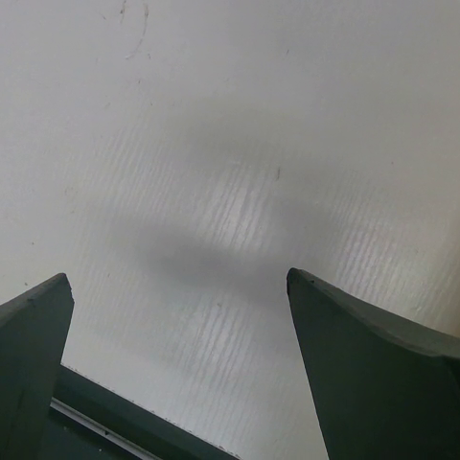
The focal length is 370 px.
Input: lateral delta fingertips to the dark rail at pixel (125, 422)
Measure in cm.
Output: 3.7 centimeters left
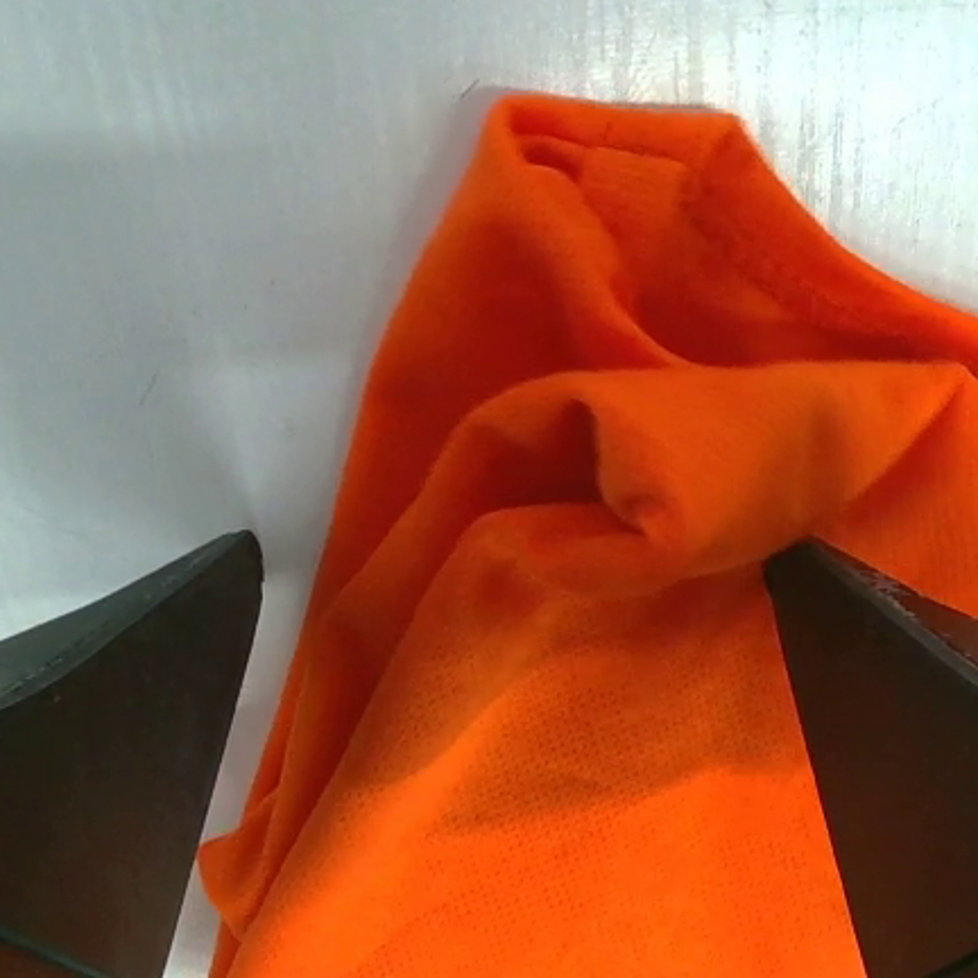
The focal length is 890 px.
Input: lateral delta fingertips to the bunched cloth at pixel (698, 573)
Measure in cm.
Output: 2.6 centimeters right
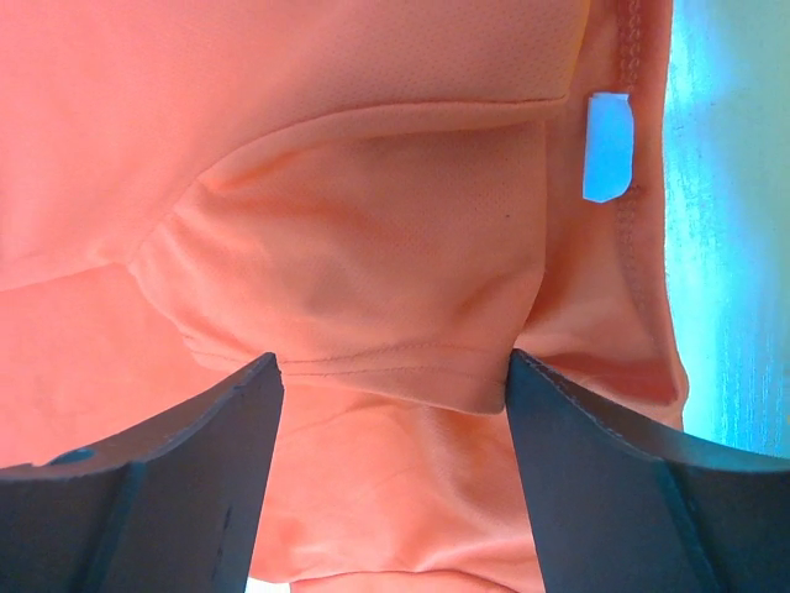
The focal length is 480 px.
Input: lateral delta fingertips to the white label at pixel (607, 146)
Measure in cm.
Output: 5.3 centimeters right
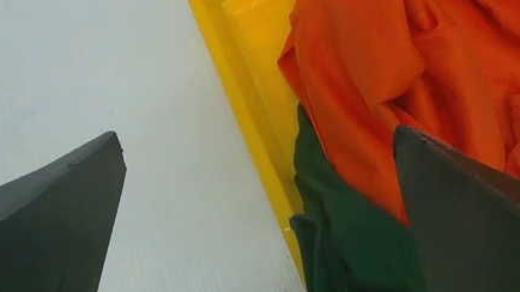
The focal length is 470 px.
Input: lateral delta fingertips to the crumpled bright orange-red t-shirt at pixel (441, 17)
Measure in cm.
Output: 10.0 centimeters right
